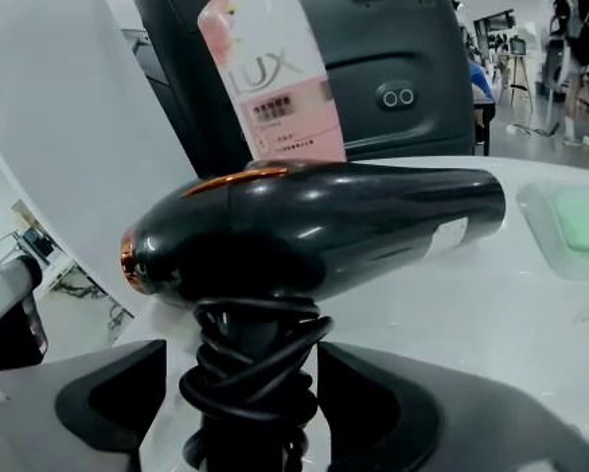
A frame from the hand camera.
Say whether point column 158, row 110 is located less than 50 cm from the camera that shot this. yes
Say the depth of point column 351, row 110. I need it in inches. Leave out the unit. 11.1
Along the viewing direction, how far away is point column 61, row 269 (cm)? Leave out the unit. 20.9
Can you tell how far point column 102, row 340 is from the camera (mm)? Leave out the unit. 274
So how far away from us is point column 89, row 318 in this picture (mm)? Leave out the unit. 256
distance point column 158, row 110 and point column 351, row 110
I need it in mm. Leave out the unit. 303
